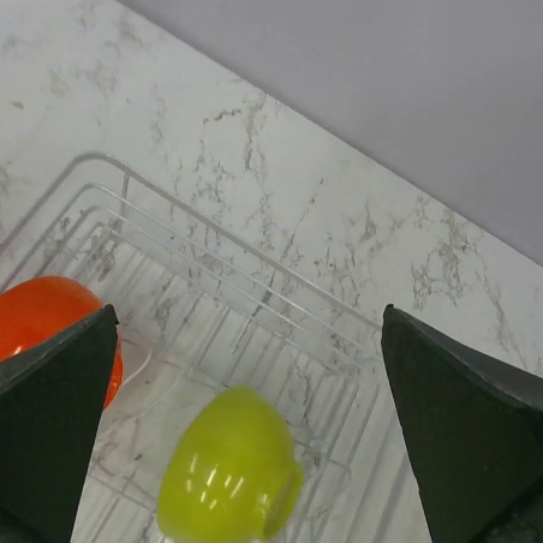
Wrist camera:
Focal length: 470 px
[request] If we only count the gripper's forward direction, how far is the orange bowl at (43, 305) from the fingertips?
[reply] Around 8.7 centimetres.
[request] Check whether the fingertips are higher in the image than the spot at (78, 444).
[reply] Yes.
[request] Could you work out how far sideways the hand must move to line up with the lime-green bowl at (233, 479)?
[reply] 1.1 centimetres to the left.
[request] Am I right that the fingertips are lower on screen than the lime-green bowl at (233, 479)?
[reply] No.
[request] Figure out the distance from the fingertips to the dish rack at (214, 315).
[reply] Around 28.7 centimetres.
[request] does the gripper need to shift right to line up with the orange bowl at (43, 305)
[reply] No.
